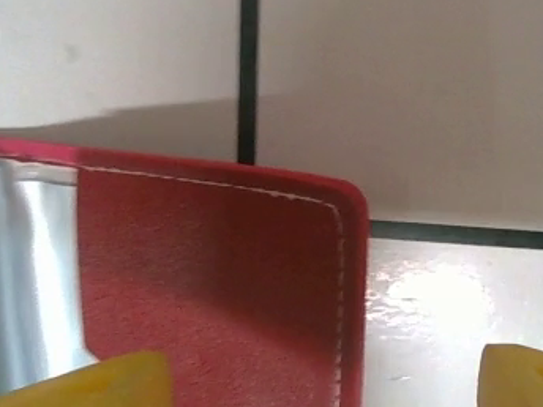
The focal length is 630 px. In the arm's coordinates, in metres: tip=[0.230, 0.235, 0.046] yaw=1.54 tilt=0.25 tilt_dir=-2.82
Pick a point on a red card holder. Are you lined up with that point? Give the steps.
Red card holder: pixel (223, 265)
Spot straight below the gripper: (335, 289)
Error right in the image ~ -0.022 m
Error up in the image ~ 0.005 m
Image right, in the arm's axes = (cos(yaw), sin(yaw)) = (cos(1.54), sin(1.54)) = (0.031, 1.000)
Image up, in the arm's axes = (-sin(yaw), cos(yaw)) = (-1.000, 0.031)
Move = error right * image right + error up * image up = -0.022 * (0.031, 1.000) + 0.005 * (-1.000, 0.031) = (-0.006, -0.022) m
Goal = tip + move = (0.230, 0.235) + (-0.006, -0.022) = (0.224, 0.213) m
Distance to move = sqrt((-0.006)**2 + (-0.022)**2) = 0.023 m
Lined up (within 0.02 m)? 0.023 >= 0.02, so no
